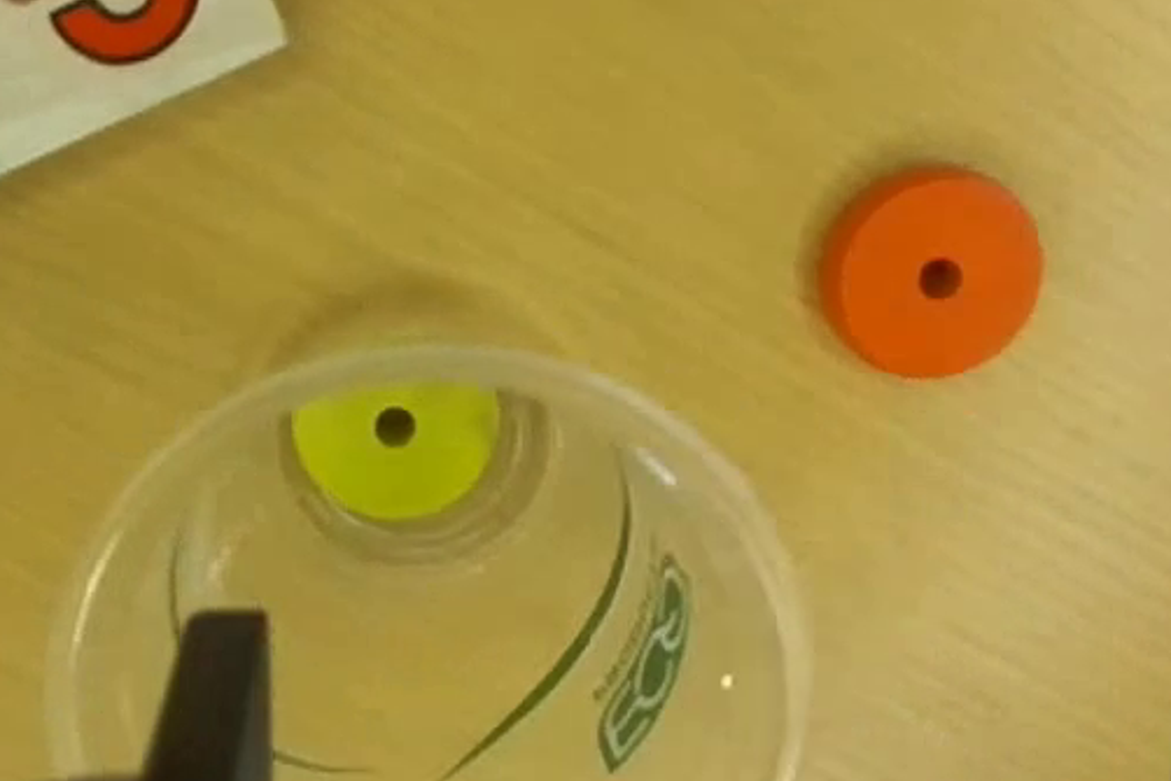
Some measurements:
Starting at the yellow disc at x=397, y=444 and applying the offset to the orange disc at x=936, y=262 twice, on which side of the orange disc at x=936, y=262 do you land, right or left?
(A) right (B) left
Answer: (A)
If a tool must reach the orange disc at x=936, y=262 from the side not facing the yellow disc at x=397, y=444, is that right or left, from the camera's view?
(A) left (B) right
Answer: (B)
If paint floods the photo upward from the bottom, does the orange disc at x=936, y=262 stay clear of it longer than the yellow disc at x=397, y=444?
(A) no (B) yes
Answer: (B)
